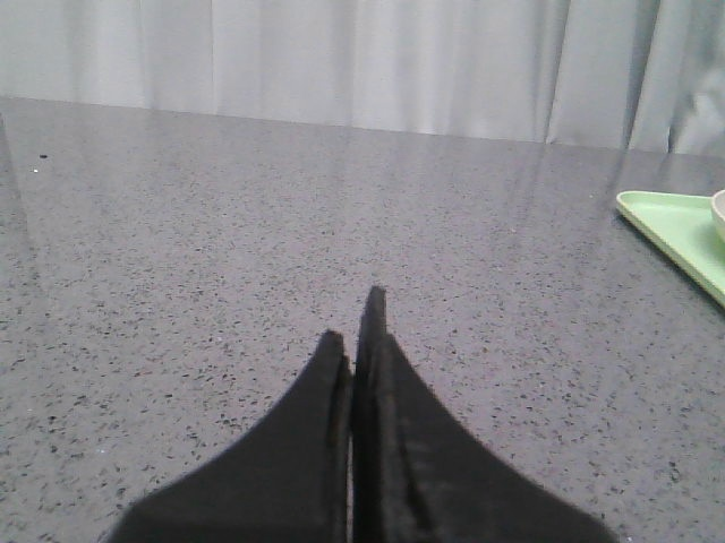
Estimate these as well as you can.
### Check whether the distance from the camera to point (x=151, y=28) is below 100 centimeters. (Y/N)
Y.

### Point (x=497, y=302) — depth?
~32.7 centimeters.

### For the log: distance between point (x=529, y=40) and point (x=395, y=362)?
~69.3 centimeters.

